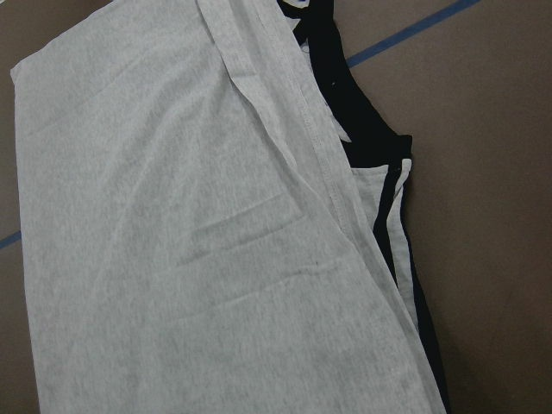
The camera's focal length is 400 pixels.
In the actual world, point (34, 268) is how far from point (182, 222)?
0.17 m.
In the actual world, point (7, 306) is how far from point (3, 265)?
0.05 m.
In the actual world, point (14, 168) is how far from point (144, 50)?
0.20 m.
farther from camera: point (14, 168) or point (182, 222)?
Point (14, 168).
Please report the distance between the lens and point (3, 265).
0.41 m.
distance from camera to point (7, 306)?
0.39 m.
